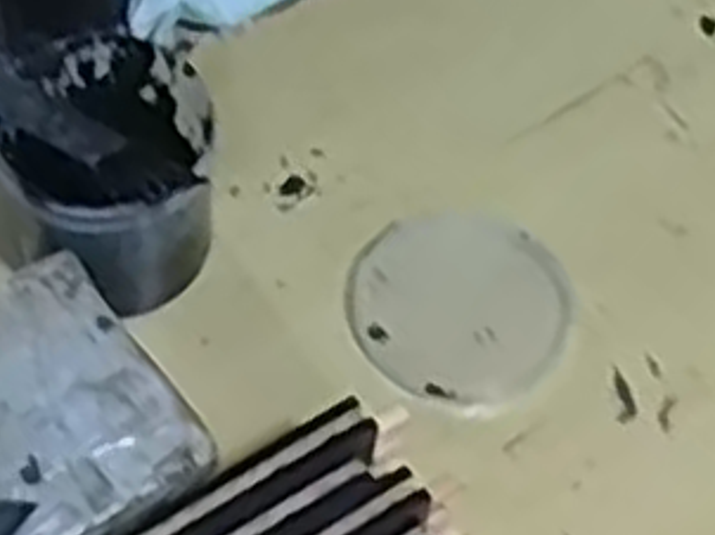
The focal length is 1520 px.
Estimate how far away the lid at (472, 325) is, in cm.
59.0
